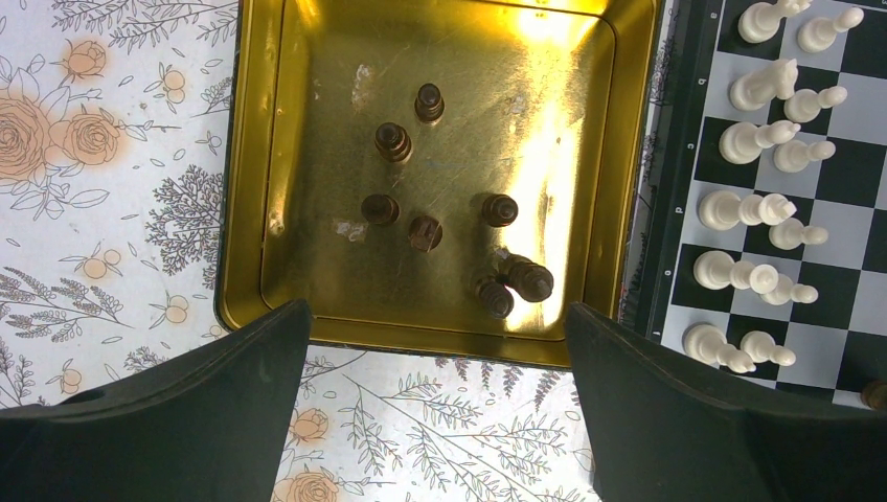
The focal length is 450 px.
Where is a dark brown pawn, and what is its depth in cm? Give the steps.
Pixel: (392, 138)
Edge pixels: (374, 142), (410, 142)
Span in pixels = 410 − 374 = 36 px
Real span ≈ 1.6 cm
Depth = focal length × real span ÷ span in pixels = 450 × 1.6 ÷ 36 = 20.0 cm
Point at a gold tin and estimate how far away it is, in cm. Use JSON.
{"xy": [537, 65], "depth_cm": 22.7}
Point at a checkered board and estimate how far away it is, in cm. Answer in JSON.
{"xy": [833, 329], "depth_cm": 22.8}
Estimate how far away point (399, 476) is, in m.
0.245
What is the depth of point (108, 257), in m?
0.232
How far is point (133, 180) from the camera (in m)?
0.230
